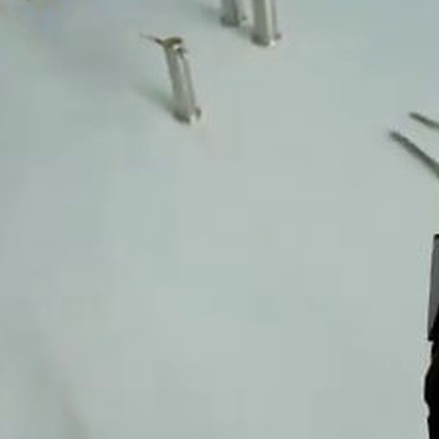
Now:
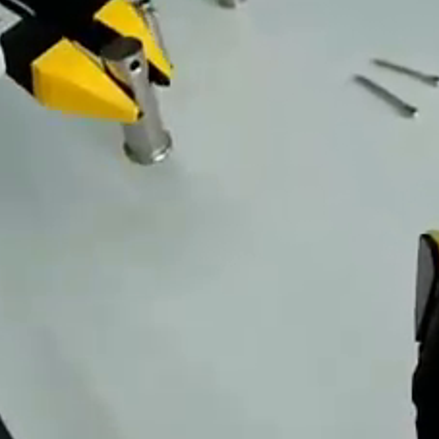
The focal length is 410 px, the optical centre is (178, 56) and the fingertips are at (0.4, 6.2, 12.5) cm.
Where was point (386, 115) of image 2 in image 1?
[420, 176]
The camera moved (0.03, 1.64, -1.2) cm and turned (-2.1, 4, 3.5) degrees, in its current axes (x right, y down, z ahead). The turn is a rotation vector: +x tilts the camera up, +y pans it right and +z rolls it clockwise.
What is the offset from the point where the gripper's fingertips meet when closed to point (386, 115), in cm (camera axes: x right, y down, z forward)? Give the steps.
Match in image 1: (420, 176)
Lens distortion: too large to triangulate
Depth ≈ 22.8 cm
Right of the camera ≈ 12.8 cm
Down from the camera ≈ 3.6 cm
Offset = (right, down, depth) − fingertips = (12.8, 3.6, 22.8) − (0.4, 6.2, 12.5) = (12.4, -2.6, 10.3) cm
Between the fingers? no
